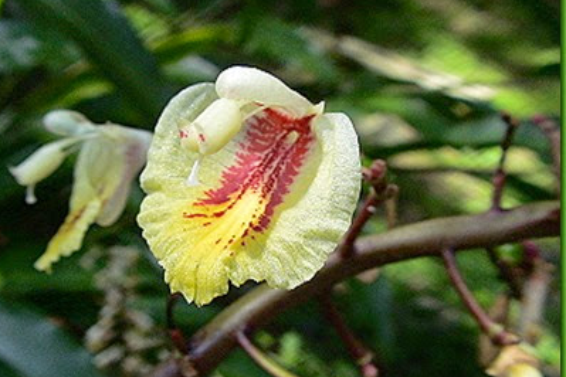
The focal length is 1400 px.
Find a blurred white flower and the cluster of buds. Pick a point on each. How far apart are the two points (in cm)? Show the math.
Blurred white flower: at (90, 175), depth ≈ 23.9 cm
Cluster of buds: at (122, 322), depth ≈ 32.1 cm
Gap in the image plane ≈ 3.1 cm
Depth gap = 32.1 − 23.9 = 8.2 cm
Straight-line distance = √(gap in the image plane² + depth gap²) = √(3.1² + 8.2²) = 8.8 cm
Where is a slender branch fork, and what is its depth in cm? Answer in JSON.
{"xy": [268, 308], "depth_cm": 21.4}
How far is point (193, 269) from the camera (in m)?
0.188
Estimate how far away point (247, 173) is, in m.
0.196
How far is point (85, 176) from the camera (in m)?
0.239
